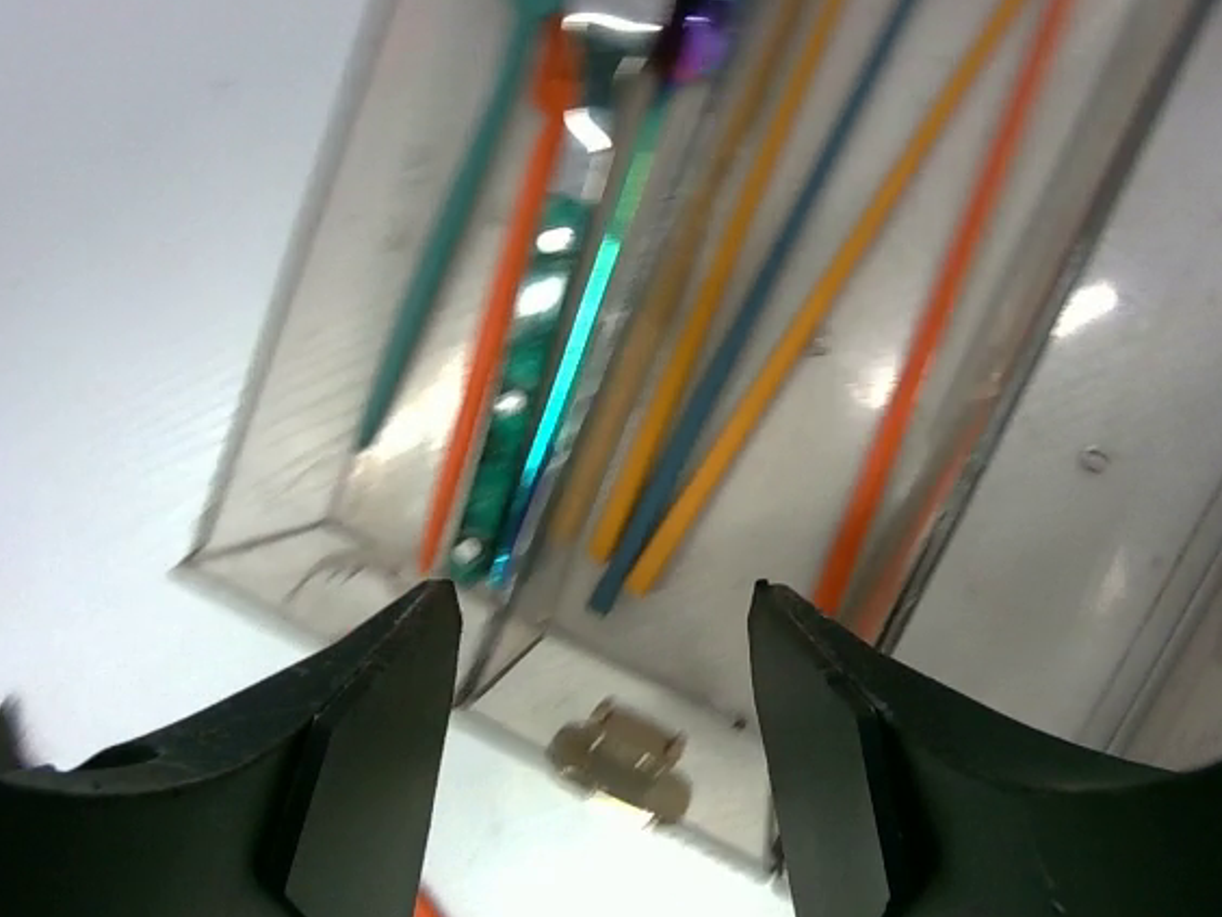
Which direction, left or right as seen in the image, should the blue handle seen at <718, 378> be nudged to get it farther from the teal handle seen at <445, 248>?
Right
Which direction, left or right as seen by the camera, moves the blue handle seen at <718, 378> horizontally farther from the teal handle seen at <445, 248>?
Right
